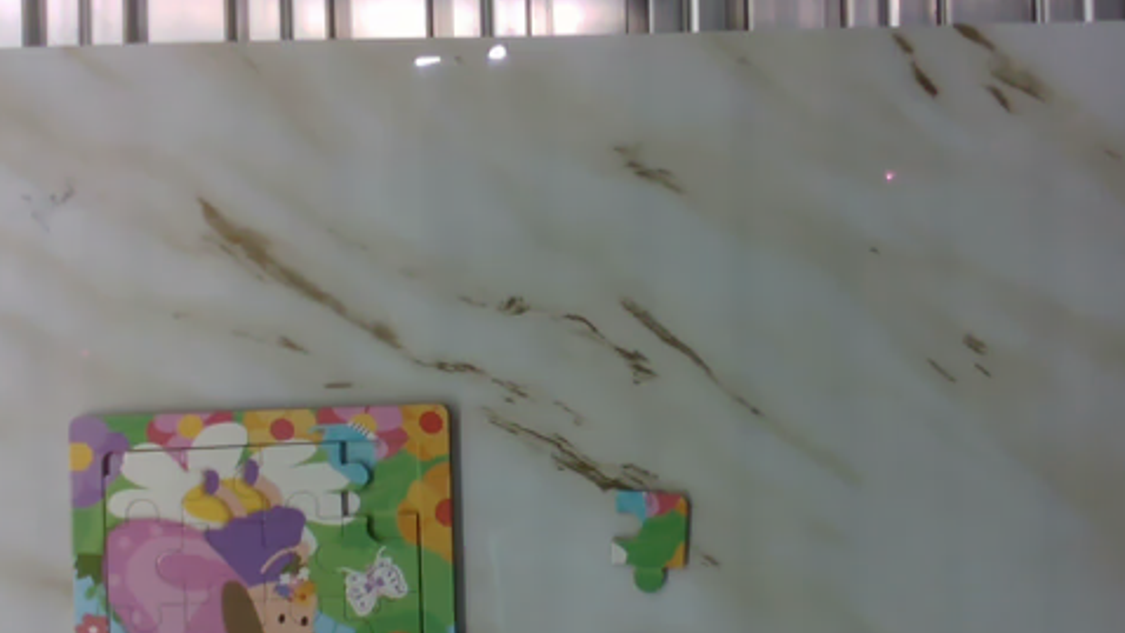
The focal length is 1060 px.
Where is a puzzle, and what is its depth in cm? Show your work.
Pixel: (262, 518)
Endpoints: (75, 604), (454, 591)
Span in pixels = sqrt((454 - 75)^2 + (604 - 591)^2) = 379 px
Real span ≈ 15.0 cm
Depth = focal length * real span / span in pixels = 1060 * 15.0 / 379 = 42.0 cm
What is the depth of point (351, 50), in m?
0.426
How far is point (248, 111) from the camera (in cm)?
42.5
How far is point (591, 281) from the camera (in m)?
0.428
